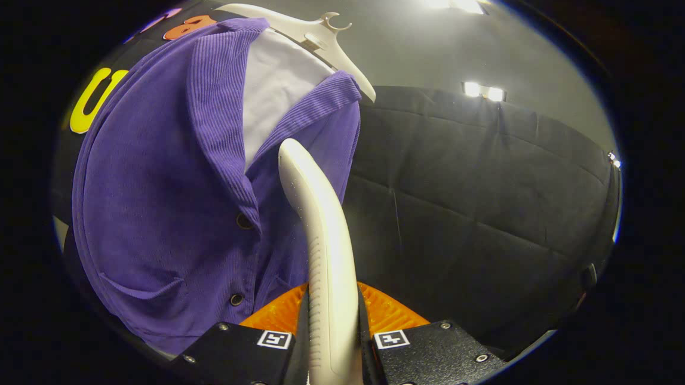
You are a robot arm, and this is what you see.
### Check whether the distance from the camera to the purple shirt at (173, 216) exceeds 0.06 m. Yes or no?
Yes.

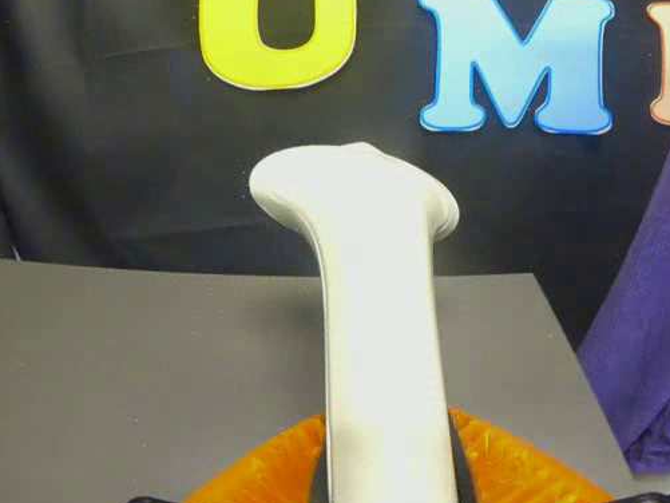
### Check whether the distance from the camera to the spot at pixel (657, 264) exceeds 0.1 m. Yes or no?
Yes.

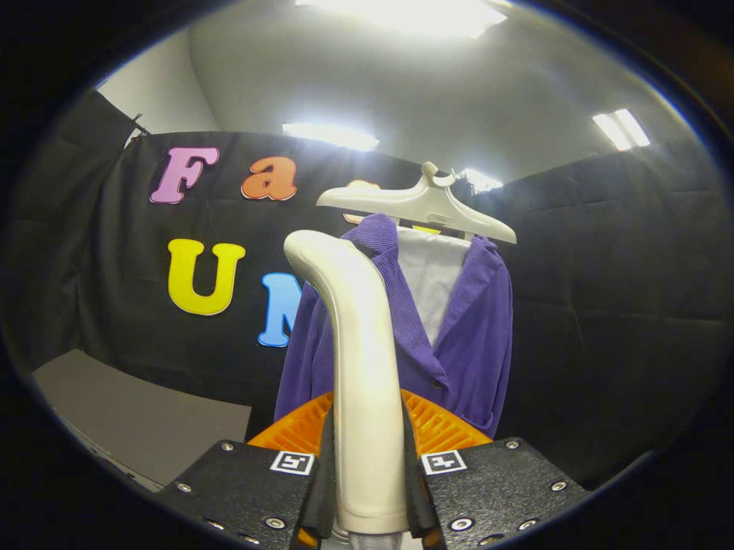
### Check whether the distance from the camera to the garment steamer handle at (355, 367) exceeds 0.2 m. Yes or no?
No.

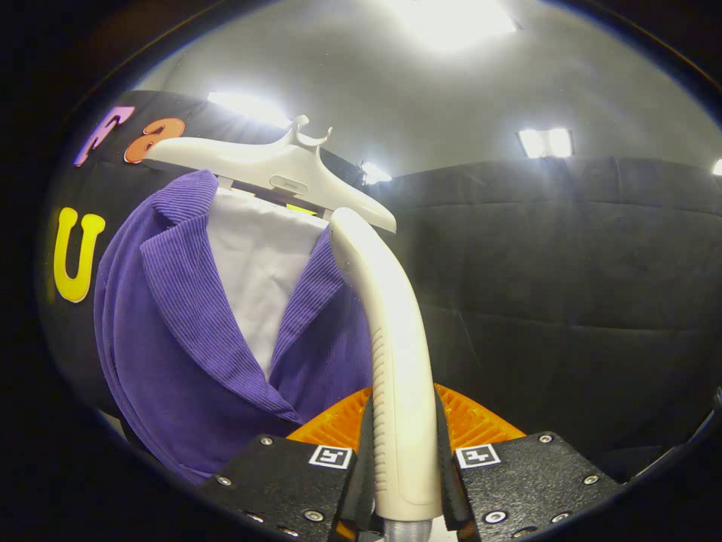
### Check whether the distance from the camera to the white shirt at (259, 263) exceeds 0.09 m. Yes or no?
Yes.

